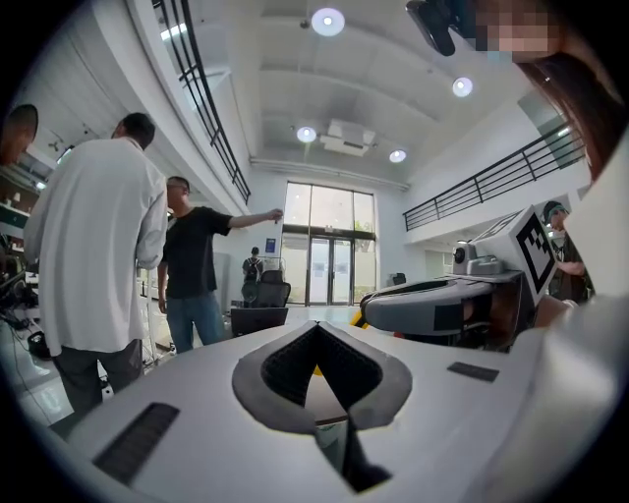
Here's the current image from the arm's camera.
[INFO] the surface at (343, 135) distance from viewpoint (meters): 3.83
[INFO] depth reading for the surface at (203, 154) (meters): 1.56
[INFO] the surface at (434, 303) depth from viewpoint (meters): 0.08
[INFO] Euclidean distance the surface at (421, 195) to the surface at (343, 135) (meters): 3.62
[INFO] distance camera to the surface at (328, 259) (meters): 5.09
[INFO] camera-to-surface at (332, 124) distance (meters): 3.57
